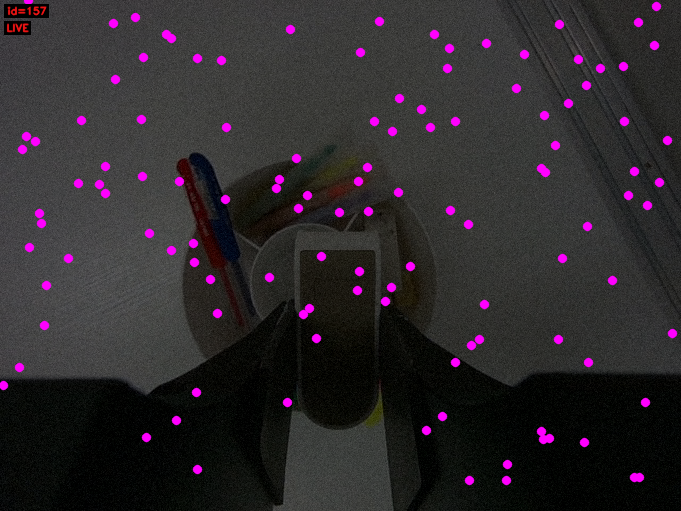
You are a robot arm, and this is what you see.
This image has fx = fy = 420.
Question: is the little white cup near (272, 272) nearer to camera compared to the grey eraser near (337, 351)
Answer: Nope.

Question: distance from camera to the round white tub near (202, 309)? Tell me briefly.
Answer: That's 9.5 inches.

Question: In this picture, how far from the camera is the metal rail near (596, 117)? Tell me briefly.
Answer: Roughly 14.7 inches.

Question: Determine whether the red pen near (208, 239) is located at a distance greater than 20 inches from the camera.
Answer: Nope.

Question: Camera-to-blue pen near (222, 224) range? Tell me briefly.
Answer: 9.0 inches from the camera.

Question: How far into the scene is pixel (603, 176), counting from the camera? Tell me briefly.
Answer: The depth is 14.6 inches.

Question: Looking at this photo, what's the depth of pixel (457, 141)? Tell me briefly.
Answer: About 13.6 inches from the camera.

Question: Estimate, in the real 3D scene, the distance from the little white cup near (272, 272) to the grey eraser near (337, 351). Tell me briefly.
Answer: approx 3.9 inches

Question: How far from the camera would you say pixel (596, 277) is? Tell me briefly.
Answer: Estimated at 13.5 inches.

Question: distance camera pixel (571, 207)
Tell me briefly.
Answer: I'd estimate 13.6 inches.

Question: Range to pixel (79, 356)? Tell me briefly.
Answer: Roughly 12.6 inches from the viewpoint.

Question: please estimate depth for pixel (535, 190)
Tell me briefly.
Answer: The depth is 13.6 inches.

